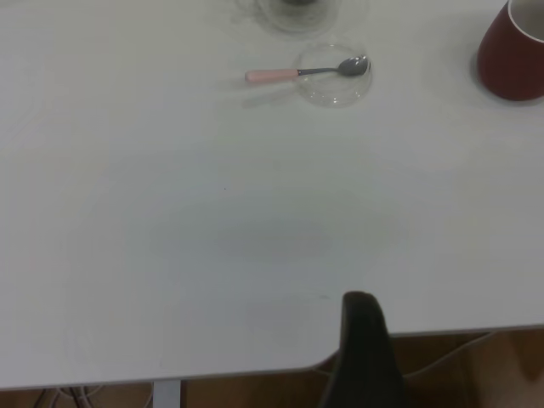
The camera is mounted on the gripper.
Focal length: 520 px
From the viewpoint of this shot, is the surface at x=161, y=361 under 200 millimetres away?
No.
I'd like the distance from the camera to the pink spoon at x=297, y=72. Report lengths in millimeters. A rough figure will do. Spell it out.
Five hundred sixty-nine millimetres.
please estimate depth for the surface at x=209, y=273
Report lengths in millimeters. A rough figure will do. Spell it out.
Four hundred seventy-three millimetres.
